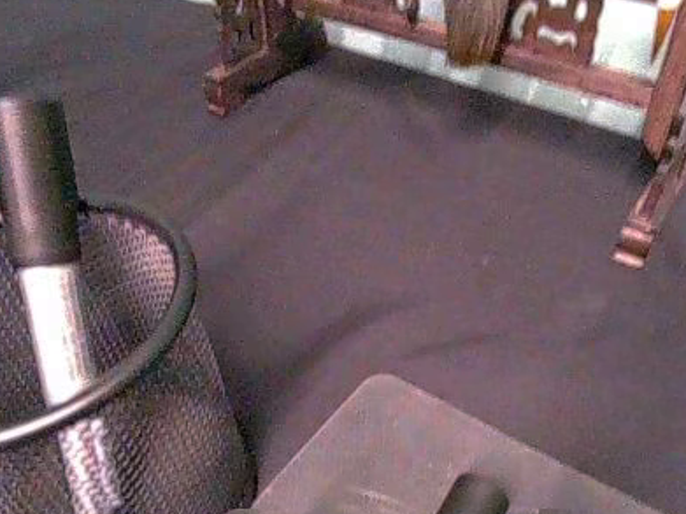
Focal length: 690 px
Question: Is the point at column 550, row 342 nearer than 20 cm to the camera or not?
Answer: nope

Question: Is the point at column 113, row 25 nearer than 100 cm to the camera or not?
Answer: yep

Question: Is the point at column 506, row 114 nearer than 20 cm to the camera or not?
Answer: nope

